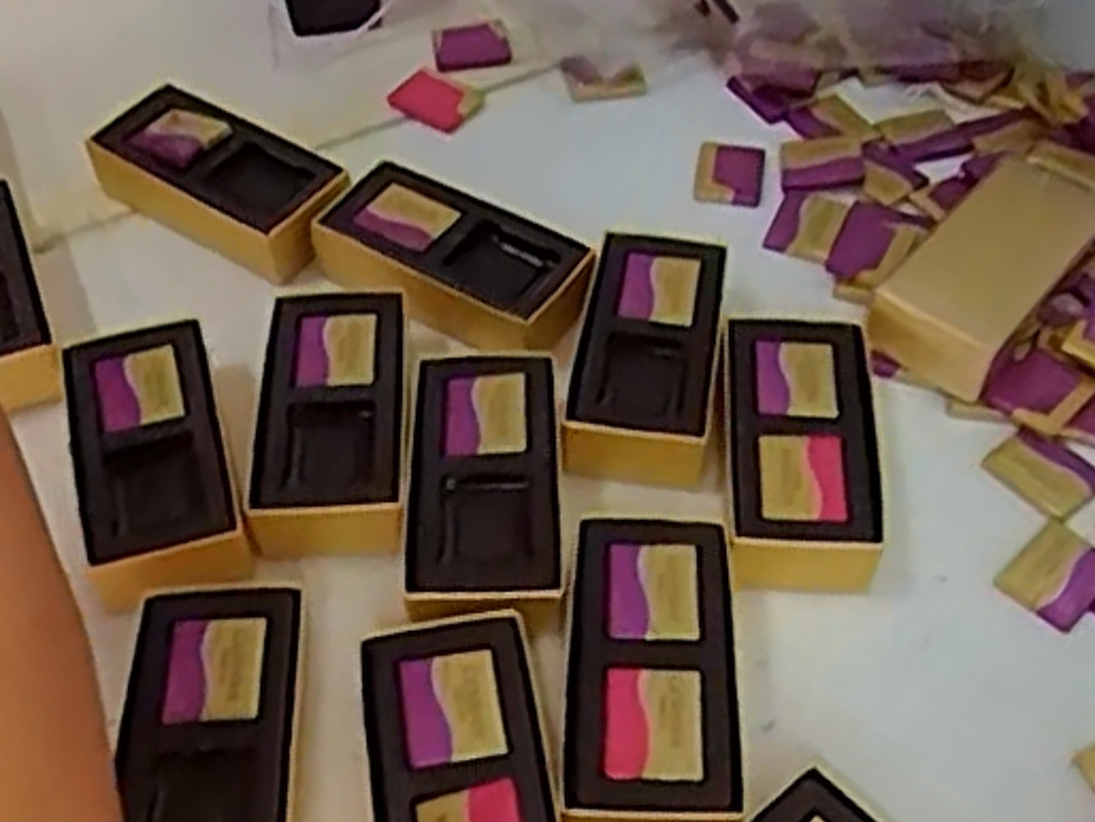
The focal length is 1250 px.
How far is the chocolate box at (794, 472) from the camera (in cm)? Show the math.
Opposite edges: (797, 319), (810, 592)
Actual span ≈ 10.7 cm
Apparent span = √((810 - 797)² + (592 - 319)²) = 273 px
Distance = focal length × actual span / apparent span = 1250 × 10.7 / 273 = 49.0 cm
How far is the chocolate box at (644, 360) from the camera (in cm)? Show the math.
Opposite edges: (660, 237), (630, 481)
Actual span ≈ 10.2 cm
Apparent span = √((660 - 630)² + (481 - 237)²) = 246 px
Distance = focal length × actual span / apparent span = 1250 × 10.2 / 246 = 51.8 cm
